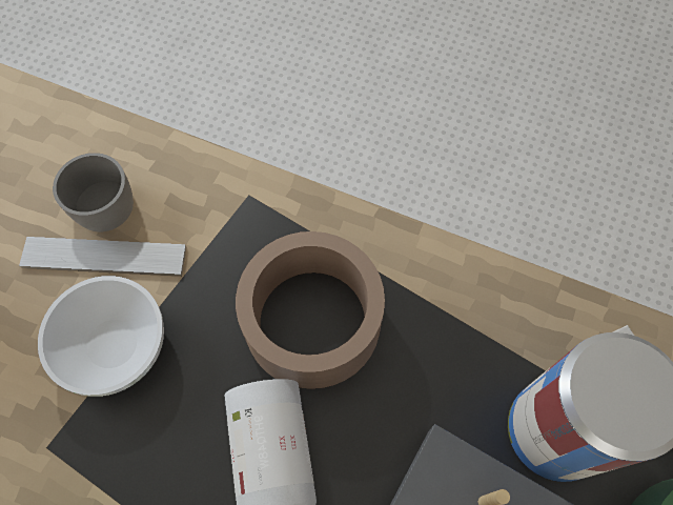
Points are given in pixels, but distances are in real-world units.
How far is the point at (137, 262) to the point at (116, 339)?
About 5.9cm.

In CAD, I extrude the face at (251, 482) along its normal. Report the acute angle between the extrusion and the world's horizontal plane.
About 61°.

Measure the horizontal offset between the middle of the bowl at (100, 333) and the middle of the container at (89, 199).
About 11.4cm.

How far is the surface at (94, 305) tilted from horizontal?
About 38°.

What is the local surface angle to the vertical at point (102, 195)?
About 90°.

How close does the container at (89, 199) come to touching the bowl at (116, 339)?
About 4.6cm.

